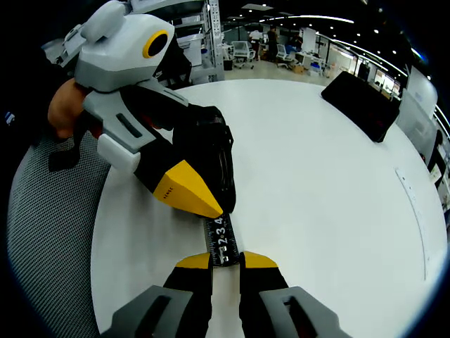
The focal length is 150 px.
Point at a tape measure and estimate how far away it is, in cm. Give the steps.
Location: (221, 239)
Edges: (207, 244), (234, 237)
Apparent span = √((234 − 207)² + (244 − 237)²) = 28 px
True span ≈ 2.2 cm
Distance = focal length × true span / apparent span = 150 × 2.2 / 28 = 11.8 cm
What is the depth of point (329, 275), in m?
0.101
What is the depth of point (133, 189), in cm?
18.4
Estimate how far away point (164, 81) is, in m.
0.865
